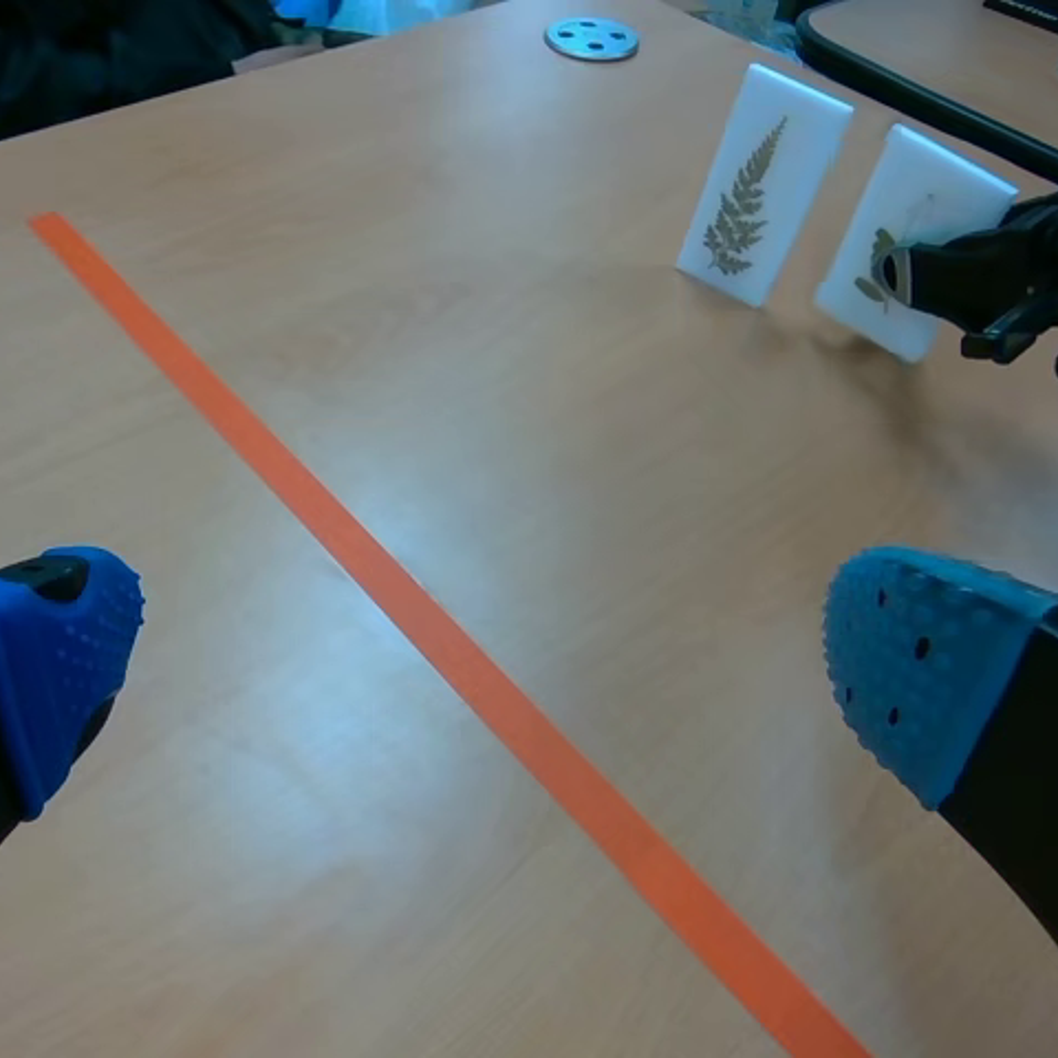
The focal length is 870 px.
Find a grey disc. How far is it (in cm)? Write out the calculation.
Location: (594, 38)
Endpoints: (545, 39), (638, 39)
Size in pixels = 638 - 545 = 93 px
Physical size ≈ 7.6 cm
Distance from the camera = focal length * physical size / size in pixels = 870 * 7.6 / 93 = 71.1 cm
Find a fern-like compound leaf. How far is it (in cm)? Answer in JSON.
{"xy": [746, 203], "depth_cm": 46.0}
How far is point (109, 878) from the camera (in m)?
0.281
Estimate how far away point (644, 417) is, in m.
0.428
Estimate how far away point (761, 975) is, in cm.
27.4
